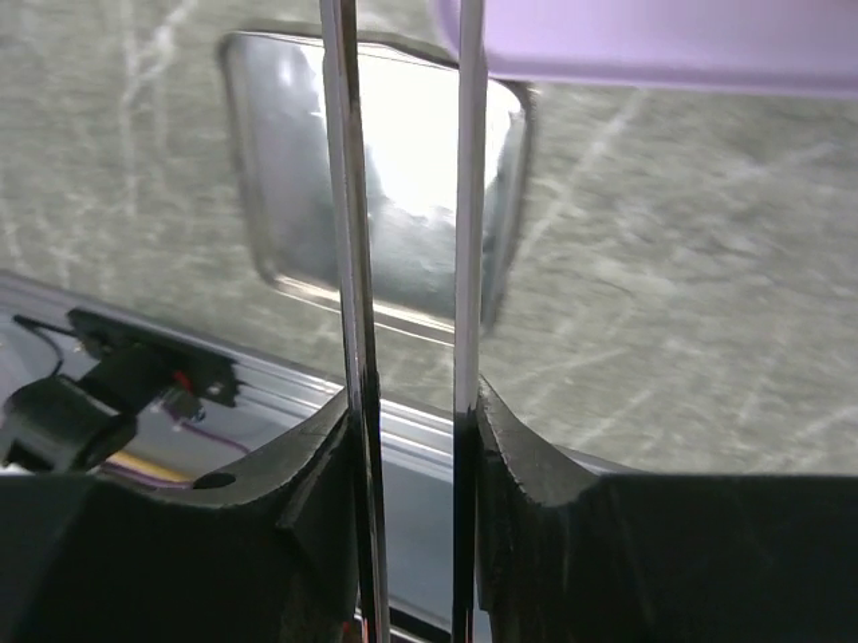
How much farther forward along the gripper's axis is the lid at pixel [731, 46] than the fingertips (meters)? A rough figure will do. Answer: 0.15m
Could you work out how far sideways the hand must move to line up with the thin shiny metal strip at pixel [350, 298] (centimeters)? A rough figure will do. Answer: 1cm left
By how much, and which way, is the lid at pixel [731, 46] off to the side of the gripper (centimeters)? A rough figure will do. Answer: 13cm right
